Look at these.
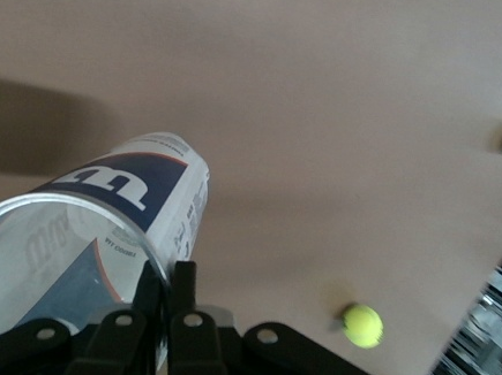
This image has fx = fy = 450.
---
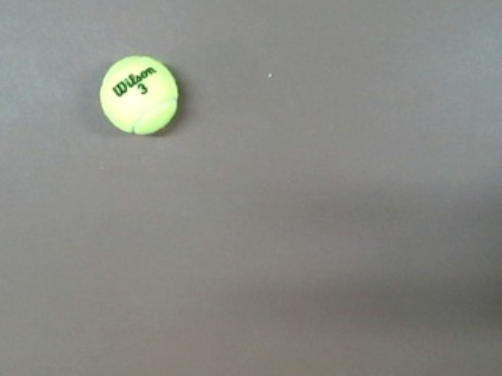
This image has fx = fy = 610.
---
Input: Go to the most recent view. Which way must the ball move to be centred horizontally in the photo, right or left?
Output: right
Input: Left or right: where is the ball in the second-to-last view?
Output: right
